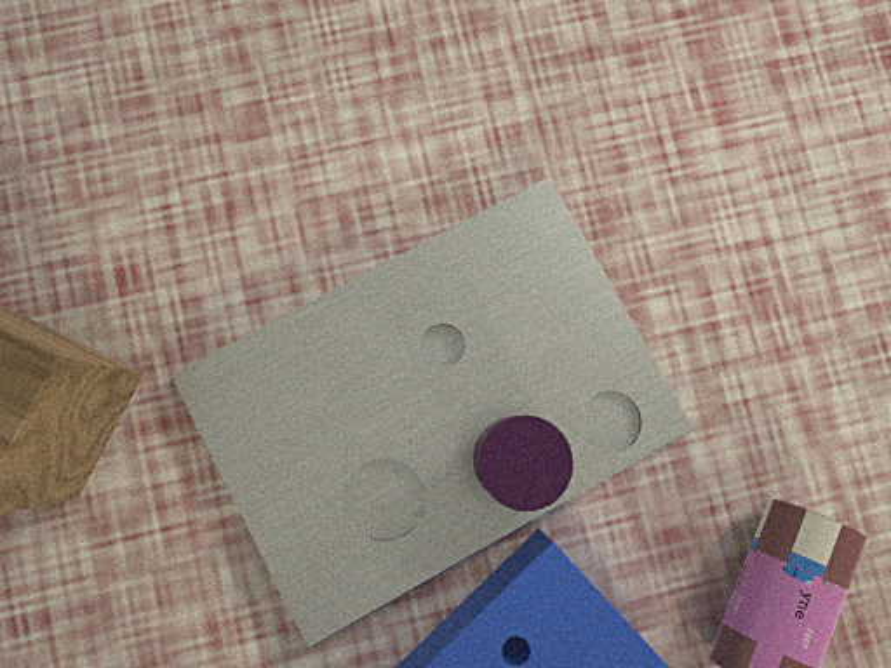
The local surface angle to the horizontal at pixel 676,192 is 0 degrees.
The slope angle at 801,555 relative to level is 29 degrees.
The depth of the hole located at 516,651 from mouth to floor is 1.2 cm.
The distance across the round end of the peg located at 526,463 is 3.2 cm.
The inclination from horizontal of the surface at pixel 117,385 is 90 degrees.
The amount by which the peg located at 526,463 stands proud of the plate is 2.6 cm.
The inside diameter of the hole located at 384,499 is 3.0 cm.
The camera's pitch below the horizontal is 83 degrees.
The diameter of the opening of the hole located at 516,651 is 0.9 cm.
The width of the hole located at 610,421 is 2.3 cm.
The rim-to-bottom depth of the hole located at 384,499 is 0.3 cm.
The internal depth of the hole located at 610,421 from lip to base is 0.3 cm.
